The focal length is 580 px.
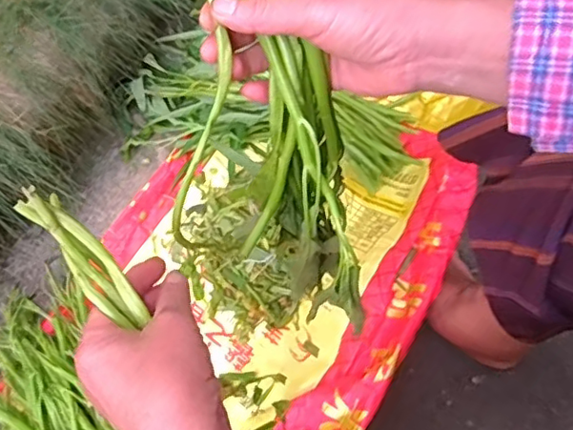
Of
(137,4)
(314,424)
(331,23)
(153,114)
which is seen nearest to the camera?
(331,23)

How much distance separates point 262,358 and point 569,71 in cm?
53.3

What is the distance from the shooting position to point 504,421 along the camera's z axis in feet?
2.48

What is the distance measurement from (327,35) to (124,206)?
0.55m

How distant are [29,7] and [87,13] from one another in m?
0.07

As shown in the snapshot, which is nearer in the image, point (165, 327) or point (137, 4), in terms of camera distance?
point (165, 327)

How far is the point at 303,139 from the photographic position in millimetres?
369

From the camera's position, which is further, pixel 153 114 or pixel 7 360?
pixel 153 114

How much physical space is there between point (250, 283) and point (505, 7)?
0.51m

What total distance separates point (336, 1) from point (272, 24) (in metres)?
0.04

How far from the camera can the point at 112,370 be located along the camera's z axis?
306 millimetres

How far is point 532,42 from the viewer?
30.1cm

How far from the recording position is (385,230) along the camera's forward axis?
723 millimetres

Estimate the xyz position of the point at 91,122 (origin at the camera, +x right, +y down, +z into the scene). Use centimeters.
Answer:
(-26.1, -12.3, 73.3)

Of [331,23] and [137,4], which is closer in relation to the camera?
[331,23]

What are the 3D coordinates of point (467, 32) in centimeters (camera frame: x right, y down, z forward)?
(9.4, -9.6, 31.1)

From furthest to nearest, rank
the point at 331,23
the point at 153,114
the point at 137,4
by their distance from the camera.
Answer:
the point at 153,114
the point at 137,4
the point at 331,23

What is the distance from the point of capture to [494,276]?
607 millimetres

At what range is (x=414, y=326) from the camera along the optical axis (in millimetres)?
660

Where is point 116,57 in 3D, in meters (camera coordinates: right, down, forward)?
(-0.225, -0.208, 0.727)

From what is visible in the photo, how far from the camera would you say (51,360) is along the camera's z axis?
2.285 feet

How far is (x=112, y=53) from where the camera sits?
0.72 metres

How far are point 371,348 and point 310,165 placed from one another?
1.208 ft
